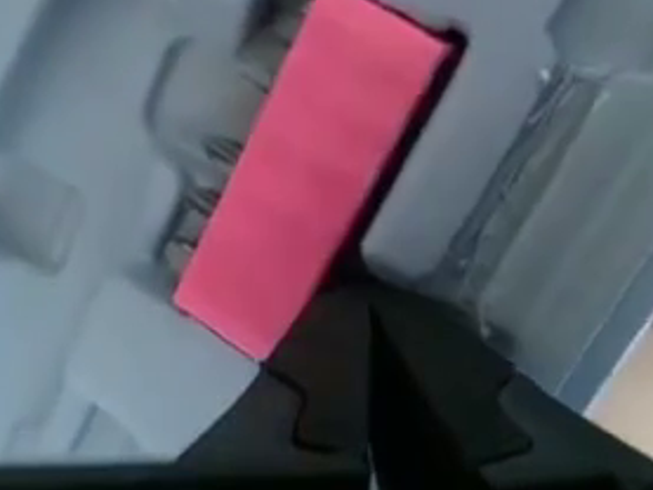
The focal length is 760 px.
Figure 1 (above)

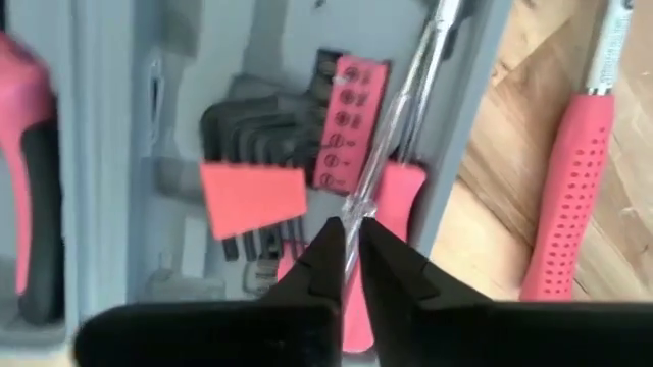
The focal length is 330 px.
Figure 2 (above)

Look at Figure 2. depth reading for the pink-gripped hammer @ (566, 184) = 14 cm
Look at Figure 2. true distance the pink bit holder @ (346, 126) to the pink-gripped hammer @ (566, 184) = 10 cm
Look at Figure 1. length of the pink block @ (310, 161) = 5 cm
